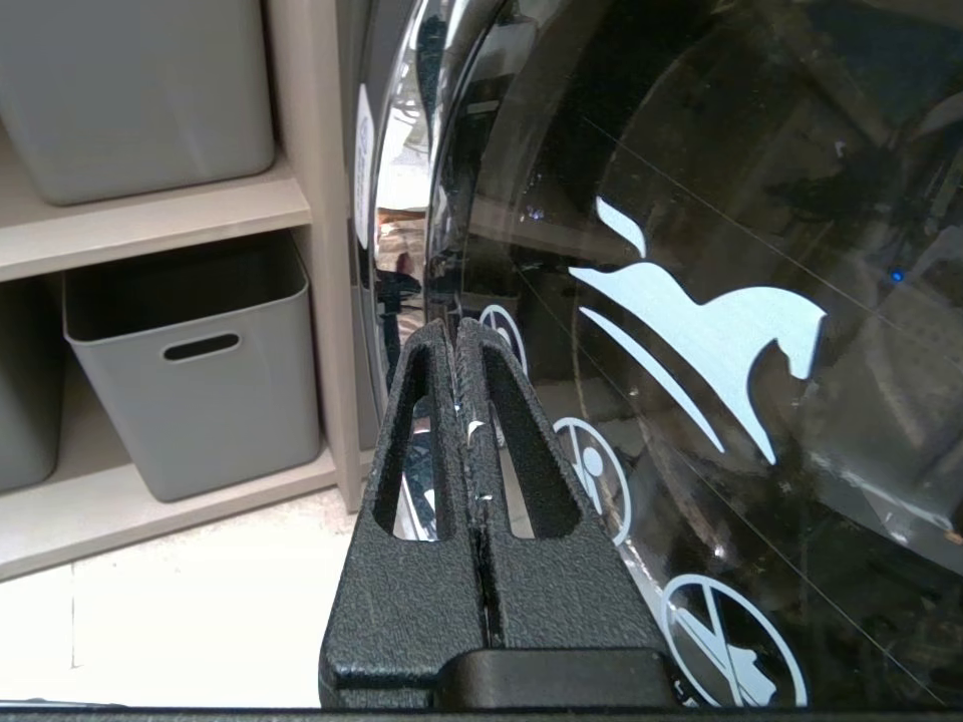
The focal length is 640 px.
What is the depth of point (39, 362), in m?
0.904
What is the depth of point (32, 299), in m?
0.922
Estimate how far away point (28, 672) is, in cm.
74.8
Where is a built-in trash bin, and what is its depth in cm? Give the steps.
Pixel: (190, 327)
Edge pixels: (95, 390), (310, 348)
Size in the image = sqrt((310 - 95)^2 + (390 - 348)^2) = 219 px
Actual size: about 24.1 cm
Depth = focal length * actual size / size in the image = 640 * 24.1 / 219 = 70.4 cm
